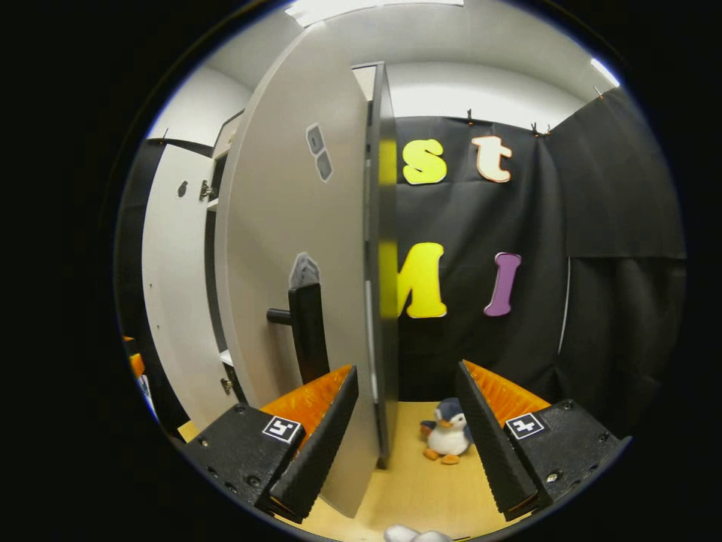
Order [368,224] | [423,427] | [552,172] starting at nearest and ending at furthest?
[368,224] → [423,427] → [552,172]

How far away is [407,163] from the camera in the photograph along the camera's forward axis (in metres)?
0.801

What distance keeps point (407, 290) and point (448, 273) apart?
0.170 m

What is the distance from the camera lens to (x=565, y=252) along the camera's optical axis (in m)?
0.663

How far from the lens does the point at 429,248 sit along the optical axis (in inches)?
31.52

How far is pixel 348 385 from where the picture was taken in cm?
12.3

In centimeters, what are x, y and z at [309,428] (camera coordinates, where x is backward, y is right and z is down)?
(-7.4, -2.7, 7.7)

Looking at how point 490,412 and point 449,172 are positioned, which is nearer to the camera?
point 490,412

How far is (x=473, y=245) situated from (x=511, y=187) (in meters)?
0.353

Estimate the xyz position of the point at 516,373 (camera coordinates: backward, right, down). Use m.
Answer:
(-0.741, 0.684, 0.518)

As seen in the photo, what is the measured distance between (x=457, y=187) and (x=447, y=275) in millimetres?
397

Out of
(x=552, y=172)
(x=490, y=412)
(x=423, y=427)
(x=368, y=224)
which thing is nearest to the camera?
(x=490, y=412)

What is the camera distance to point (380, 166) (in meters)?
0.324

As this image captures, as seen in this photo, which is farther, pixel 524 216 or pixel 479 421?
pixel 524 216

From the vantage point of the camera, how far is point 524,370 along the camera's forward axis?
72.9 cm

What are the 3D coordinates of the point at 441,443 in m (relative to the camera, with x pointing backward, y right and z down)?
(-0.381, 0.179, 0.493)

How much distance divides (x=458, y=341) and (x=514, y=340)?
10.18 inches

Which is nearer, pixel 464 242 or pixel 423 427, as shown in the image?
pixel 423 427

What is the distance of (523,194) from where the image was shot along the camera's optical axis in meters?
0.704

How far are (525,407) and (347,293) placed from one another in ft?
0.763

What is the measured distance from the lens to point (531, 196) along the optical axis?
2.281 ft

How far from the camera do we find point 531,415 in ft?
0.174

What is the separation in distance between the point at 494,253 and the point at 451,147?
53.7 centimetres
